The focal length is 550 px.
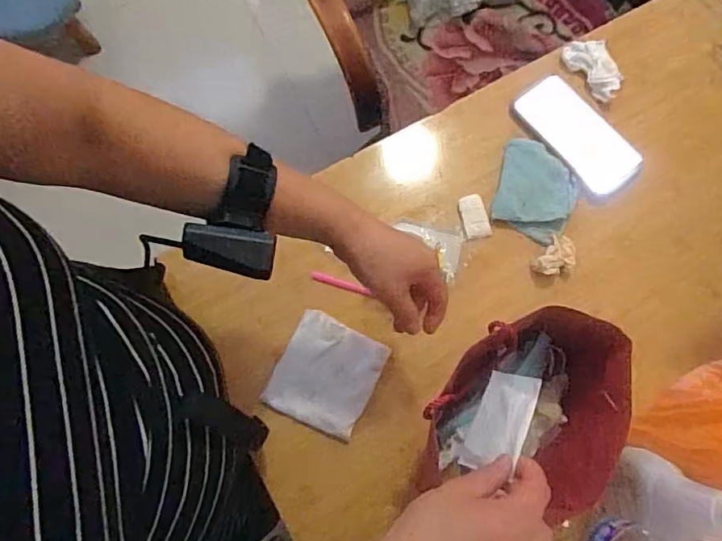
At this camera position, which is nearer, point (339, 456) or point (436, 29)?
point (339, 456)

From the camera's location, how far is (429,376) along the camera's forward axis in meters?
0.619

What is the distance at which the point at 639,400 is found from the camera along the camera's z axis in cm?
59.5

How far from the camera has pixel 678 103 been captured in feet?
2.430

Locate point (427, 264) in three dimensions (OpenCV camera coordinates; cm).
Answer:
(5.6, -0.5, 46.2)

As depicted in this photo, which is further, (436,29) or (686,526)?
(436,29)

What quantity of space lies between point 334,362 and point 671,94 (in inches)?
22.69

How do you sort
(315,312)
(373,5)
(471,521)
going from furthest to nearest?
(373,5), (315,312), (471,521)

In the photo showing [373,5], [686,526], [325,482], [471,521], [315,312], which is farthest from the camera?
[373,5]

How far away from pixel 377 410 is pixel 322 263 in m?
0.180

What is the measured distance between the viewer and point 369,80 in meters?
1.042

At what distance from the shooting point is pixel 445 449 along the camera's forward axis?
1.763ft

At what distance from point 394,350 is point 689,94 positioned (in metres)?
0.533

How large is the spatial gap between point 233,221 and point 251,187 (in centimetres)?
2.9

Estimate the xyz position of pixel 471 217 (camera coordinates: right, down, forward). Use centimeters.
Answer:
(13.3, -6.3, 66.0)

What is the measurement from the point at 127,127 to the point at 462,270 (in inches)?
15.85

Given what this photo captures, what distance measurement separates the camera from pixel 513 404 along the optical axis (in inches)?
17.35

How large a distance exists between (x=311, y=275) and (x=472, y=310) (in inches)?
7.64

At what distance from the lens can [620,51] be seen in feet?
2.447

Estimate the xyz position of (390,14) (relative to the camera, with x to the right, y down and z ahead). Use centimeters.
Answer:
(5.6, -49.4, 106.8)

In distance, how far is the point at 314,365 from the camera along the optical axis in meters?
0.611

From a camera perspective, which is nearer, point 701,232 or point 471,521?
point 471,521

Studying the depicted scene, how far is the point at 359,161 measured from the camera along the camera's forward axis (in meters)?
0.691
